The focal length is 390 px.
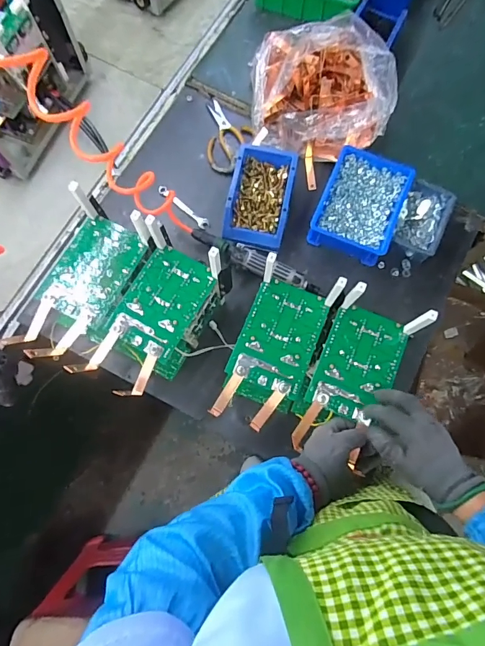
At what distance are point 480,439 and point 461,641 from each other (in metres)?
1.169

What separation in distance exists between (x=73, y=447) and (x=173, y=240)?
946 mm

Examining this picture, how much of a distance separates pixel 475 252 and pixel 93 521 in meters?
1.381

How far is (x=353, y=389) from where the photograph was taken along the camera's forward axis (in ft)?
1.883

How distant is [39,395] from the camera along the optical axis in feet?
4.476

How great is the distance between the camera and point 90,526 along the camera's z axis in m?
1.318

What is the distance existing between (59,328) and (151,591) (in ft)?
1.552

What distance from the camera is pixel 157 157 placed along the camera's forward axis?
826mm

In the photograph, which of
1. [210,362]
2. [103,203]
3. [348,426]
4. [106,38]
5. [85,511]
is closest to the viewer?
[348,426]

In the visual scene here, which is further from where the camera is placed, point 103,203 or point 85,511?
point 85,511

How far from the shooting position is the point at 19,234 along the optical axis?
2.625 feet

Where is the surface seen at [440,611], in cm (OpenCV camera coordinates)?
(10.7, 15.6, 21.3)

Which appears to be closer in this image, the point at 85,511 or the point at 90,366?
the point at 90,366

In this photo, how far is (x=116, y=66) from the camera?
879 mm

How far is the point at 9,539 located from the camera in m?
1.272

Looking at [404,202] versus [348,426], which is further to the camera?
[404,202]

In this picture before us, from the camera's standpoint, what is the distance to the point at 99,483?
4.405ft

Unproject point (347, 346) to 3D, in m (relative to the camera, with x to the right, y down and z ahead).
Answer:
(0.156, 0.036, 0.588)

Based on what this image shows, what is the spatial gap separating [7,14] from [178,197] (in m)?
0.404

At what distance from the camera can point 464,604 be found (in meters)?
0.213

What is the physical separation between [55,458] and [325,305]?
1.180 m

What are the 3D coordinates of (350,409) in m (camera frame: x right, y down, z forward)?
(0.156, 0.125, 0.566)

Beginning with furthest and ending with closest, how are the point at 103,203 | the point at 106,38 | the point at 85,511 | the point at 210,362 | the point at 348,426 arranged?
the point at 85,511
the point at 106,38
the point at 103,203
the point at 210,362
the point at 348,426
